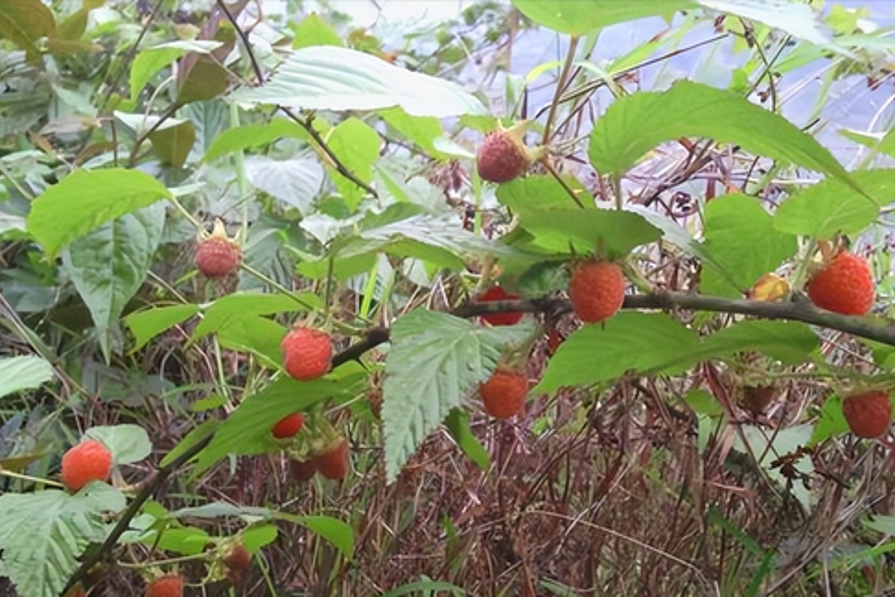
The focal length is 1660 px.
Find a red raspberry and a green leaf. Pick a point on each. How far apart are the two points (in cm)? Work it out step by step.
Red raspberry: at (844, 286), depth ≈ 41.9 cm
Green leaf: at (700, 120), depth ≈ 38.3 cm
Gap across the image ≈ 5.5 cm
Depth gap = 41.9 - 38.3 = 3.6 cm
Total distance = √(gap across the image² + depth gap²) = √(5.5² + 3.6²) = 6.6 cm
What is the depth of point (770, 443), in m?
0.552
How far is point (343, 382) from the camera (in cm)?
47.3
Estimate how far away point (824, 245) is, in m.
0.432
